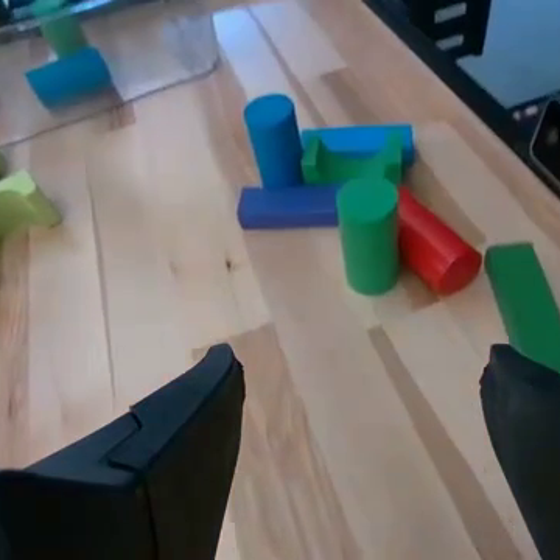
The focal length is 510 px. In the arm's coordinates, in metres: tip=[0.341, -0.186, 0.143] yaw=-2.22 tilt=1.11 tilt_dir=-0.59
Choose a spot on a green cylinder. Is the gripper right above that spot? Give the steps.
Green cylinder: pixel (366, 195)
Spot straight below the gripper: (377, 546)
Gap right in the picture ≈ 0.008 m (measured parallel to the ground, though from here the point appears left of the landing spot)
Gap up in the picture ≈ 0.132 m
Picture right, in the arm's axes = (cos(yaw), sin(yaw)) = (cos(-2.22), sin(-2.22)) = (-0.605, -0.797)
Picture up, in the arm's axes = (-sin(yaw), cos(yaw)) = (0.797, -0.605)
Move = gap right * picture right + gap up * picture up = 0.008 * (-0.605, -0.797) + 0.132 * (0.797, -0.605) = (0.100, -0.086) m
Goal = tip + move = (0.341, -0.186) + (0.100, -0.086) = (0.441, -0.272) m
Distance to move = sqrt(0.100^2 + (-0.086)^2) = 0.132 m
Lined up (within 0.02 m)? 0.132 >= 0.02, so no
